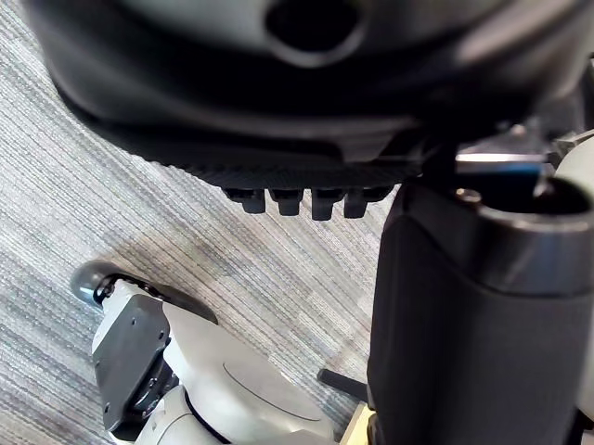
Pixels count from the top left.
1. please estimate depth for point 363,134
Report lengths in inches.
That's 1.9 in.
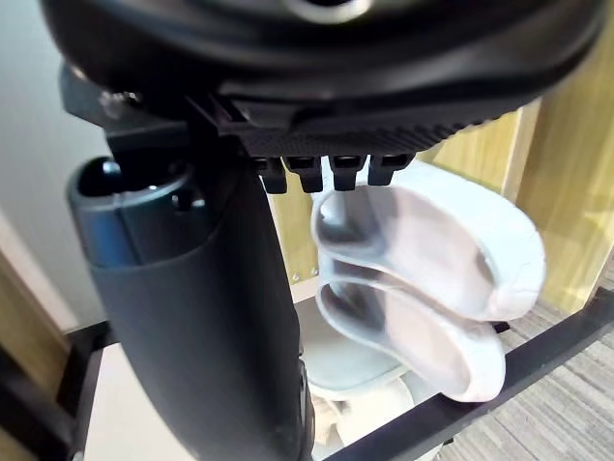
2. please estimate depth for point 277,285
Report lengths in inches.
That's 2.7 in.
